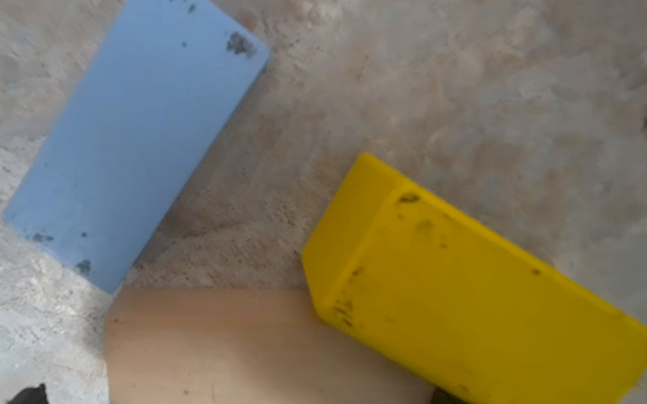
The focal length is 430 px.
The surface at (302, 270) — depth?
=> 4.3 in
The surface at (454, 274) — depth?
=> 3.3 in
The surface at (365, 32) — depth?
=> 3.8 in
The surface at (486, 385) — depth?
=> 3.6 in
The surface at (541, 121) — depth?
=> 4.3 in
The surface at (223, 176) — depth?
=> 4.0 in
